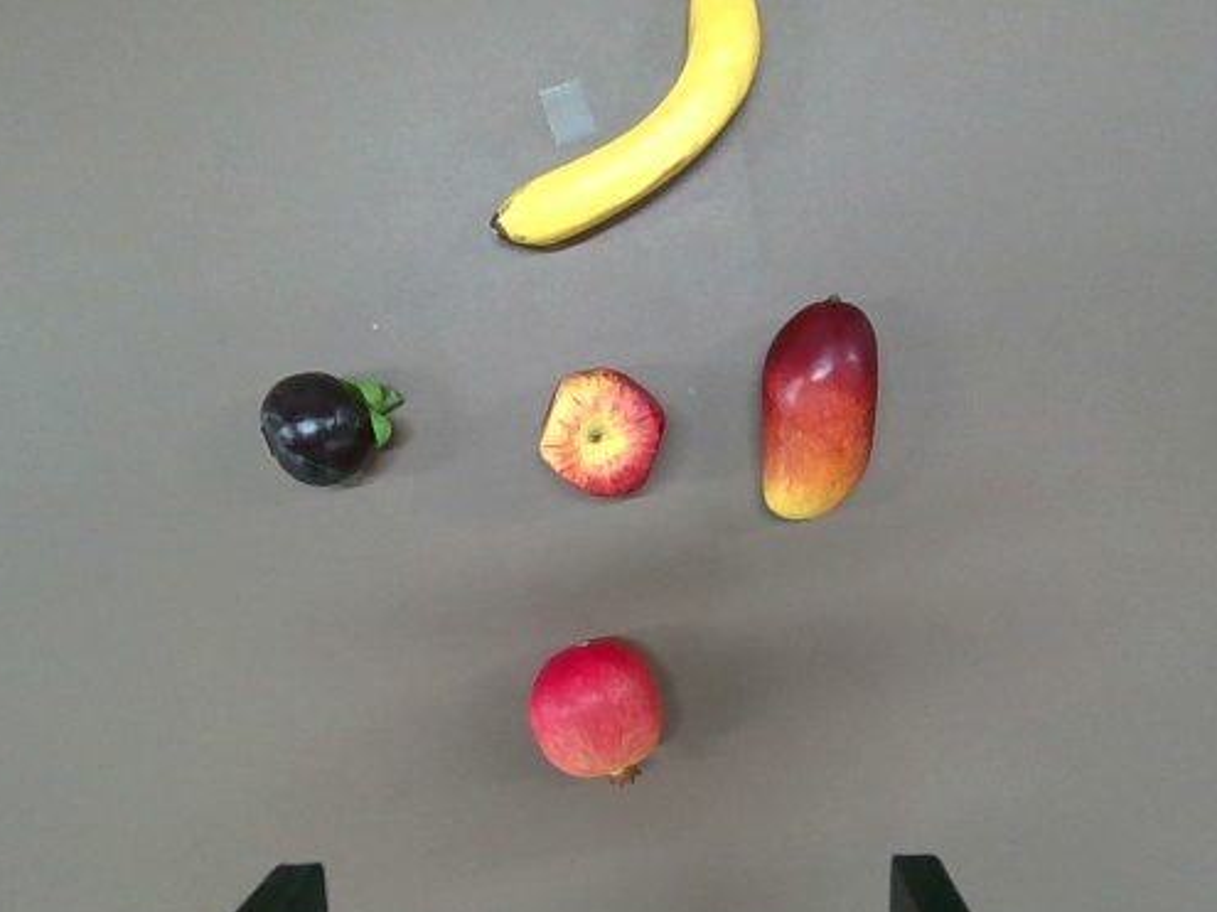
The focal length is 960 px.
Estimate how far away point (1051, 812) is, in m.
0.619
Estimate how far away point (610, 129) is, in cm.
52.5
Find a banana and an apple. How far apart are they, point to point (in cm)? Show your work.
Banana: pixel (657, 121), depth ≈ 50.2 cm
Apple: pixel (598, 431), depth ≈ 50.6 cm
Offset across the image ≈ 16.7 cm
Depth offset = 50.6 − 50.2 = 0.4 cm
Distance = √(offset across the image² + depth offset²) = √(16.7² + 0.4²) = 16.7 cm
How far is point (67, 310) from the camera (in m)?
0.536
